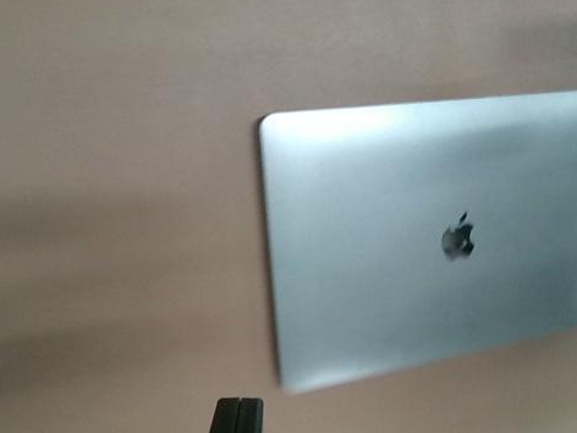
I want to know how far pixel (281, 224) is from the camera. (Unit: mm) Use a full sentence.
Pixel (281, 224) sits 342 mm from the camera.
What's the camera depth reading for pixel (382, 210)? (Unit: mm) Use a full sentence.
From the lens, pixel (382, 210) is about 364 mm away.
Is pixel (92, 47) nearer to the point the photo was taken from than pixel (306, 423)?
yes
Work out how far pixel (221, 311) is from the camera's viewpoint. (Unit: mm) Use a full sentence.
Along the camera's viewing axis, pixel (221, 311) is 344 mm out.
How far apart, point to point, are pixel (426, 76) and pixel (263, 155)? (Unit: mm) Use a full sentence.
Measured point to point, pixel (426, 76) and pixel (263, 155) are 136 mm apart.
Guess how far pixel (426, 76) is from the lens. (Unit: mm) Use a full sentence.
Looking through the camera, pixel (426, 76) is about 358 mm away.
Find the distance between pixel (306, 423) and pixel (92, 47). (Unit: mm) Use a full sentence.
Going straight from pixel (306, 423) to pixel (92, 47) covers 322 mm.
